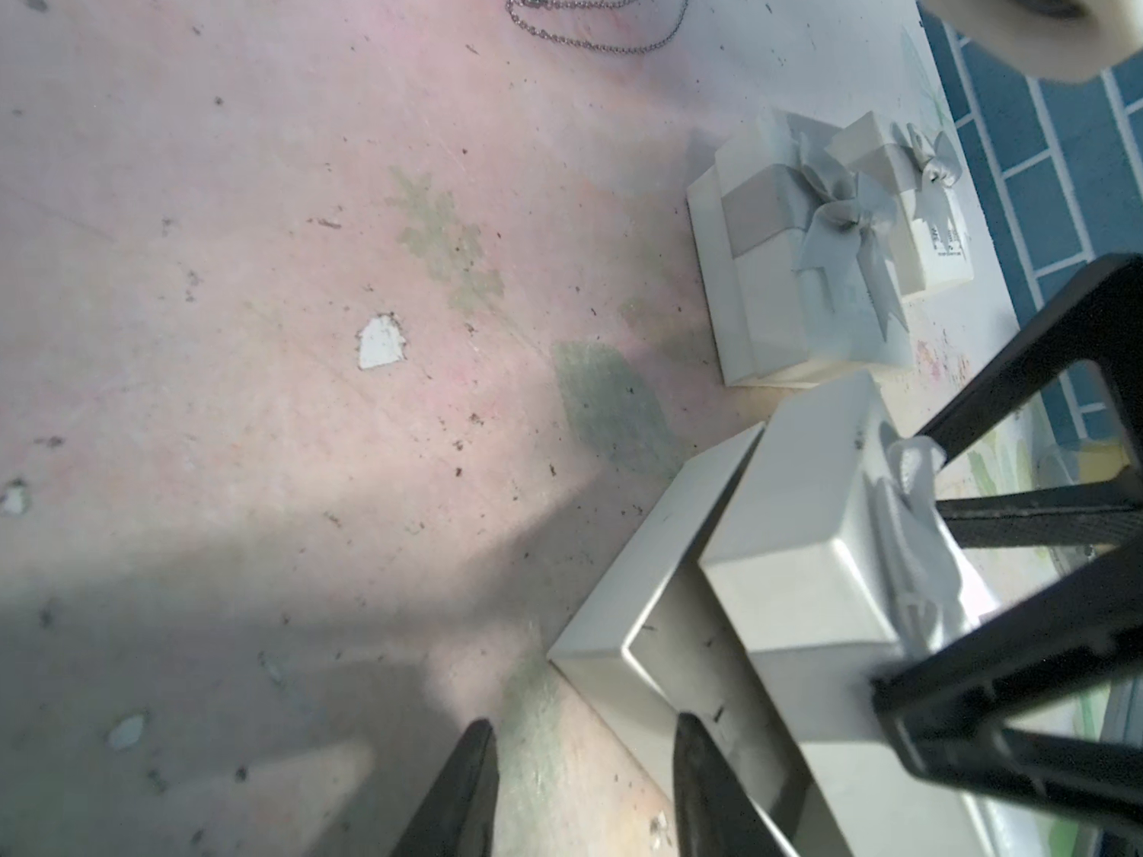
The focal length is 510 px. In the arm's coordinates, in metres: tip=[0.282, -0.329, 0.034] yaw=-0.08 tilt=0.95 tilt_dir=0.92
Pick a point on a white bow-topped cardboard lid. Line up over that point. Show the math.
White bow-topped cardboard lid: pixel (804, 543)
Where the gripper would land: (533, 707)
Gap right in the image ≈ 0.009 m
Gap up in the image ≈ 0.029 m
Image right, in the arm's axes = (cos(yaw), sin(yaw)) = (cos(-0.08), sin(-0.08)) = (0.997, -0.080)
Image up, in the arm's axes = (-sin(yaw), cos(yaw)) = (0.080, 0.997)
Move = gap right * image right + gap up * image up = 0.009 * (0.997, -0.080) + 0.029 * (0.080, 0.997) = (0.011, 0.028) m
Target = tip + move = (0.282, -0.329) + (0.011, 0.028) = (0.293, -0.301) m
Distance to move = sqrt(0.011^2 + 0.028^2) = 0.030 m
Lined up before the move (within 0.02 m)? 0.030 >= 0.02, so no
